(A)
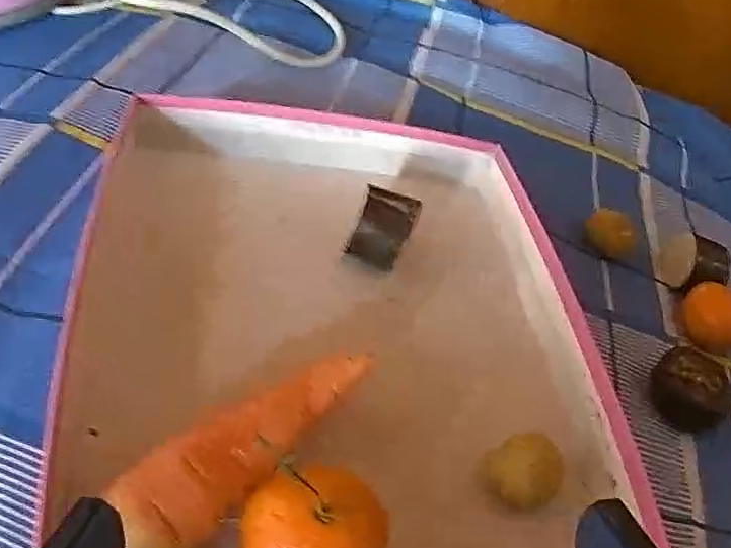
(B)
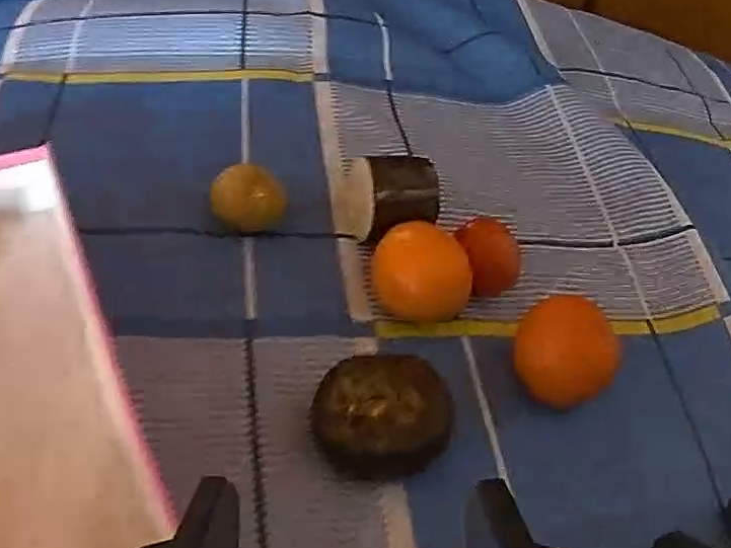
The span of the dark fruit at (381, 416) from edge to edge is 4 centimetres.
